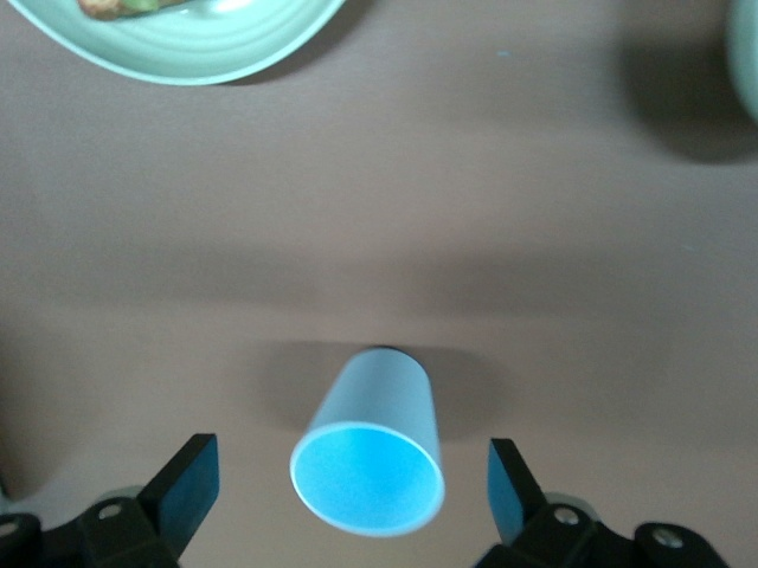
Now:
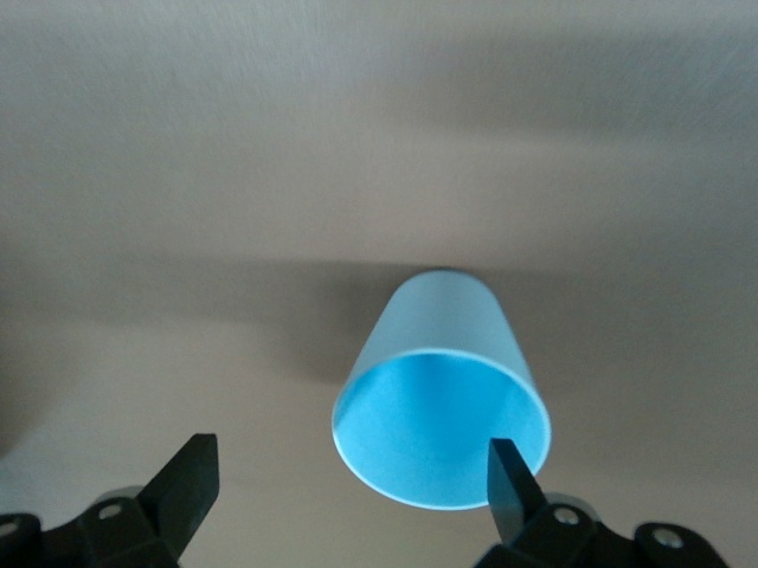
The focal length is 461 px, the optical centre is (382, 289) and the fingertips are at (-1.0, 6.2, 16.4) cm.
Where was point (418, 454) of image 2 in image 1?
[360, 493]
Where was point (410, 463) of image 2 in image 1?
[352, 501]
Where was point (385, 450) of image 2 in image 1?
[333, 491]
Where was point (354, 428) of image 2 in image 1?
[309, 473]
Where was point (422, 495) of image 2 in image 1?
[361, 523]
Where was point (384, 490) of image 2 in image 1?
[331, 519]
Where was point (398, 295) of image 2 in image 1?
[345, 367]
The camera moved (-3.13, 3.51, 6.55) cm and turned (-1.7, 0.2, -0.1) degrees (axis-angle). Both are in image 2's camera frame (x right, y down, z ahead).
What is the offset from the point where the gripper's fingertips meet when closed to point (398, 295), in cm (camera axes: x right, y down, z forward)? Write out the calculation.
Match in image 1: (345, 367)
Lens distortion: small
With the camera's turn undone = (345, 367) rotated by (1.7, -0.2, 0.1) degrees = (343, 353)
Parallax in y = 353 - 295 = 58 px
Pixels from centre = 353 - 289 = 64 px
Depth = (focal length * move down - pixels from centre * move ahead) / parallax = (461 * 3.51 - 64 * 6.55) / 58 = (1618.11 - 419.2) / 58 = 1198.91 / 58 = 20.7 cm
Right of the camera = (x - centre x) * depth / focal length = (398 - 382) * 20.7 / 461 = 0.7 cm
Down from the camera = (y - centre y) * depth / focal length = (295 - 289) * 20.7 / 461 = 0.3 cm
Offset = (right, down, depth) - fingertips = (0.7, 0.3, 20.7) - (-1.0, 6.2, 16.4) = (1.7, -5.9, 4.3) cm
Would the fingertips close on that exact spot? no
